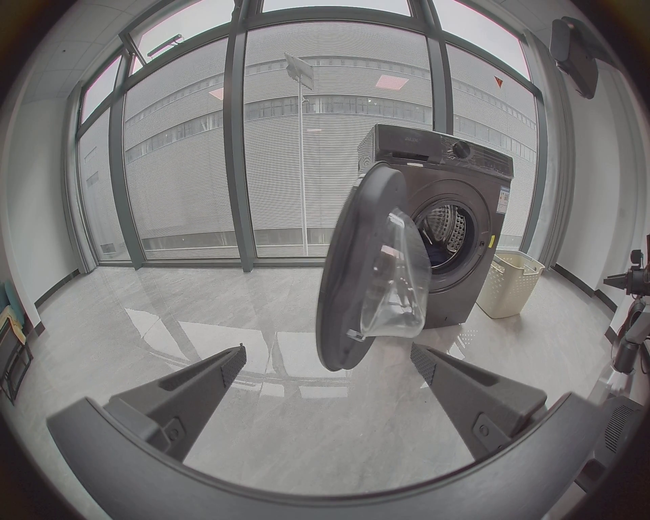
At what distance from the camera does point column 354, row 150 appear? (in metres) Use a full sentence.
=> Point column 354, row 150 is at a depth of 1.091 m.
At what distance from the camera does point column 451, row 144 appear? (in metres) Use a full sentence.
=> Point column 451, row 144 is at a depth of 0.417 m.
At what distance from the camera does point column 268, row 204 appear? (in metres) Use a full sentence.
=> Point column 268, row 204 is at a depth of 1.266 m.
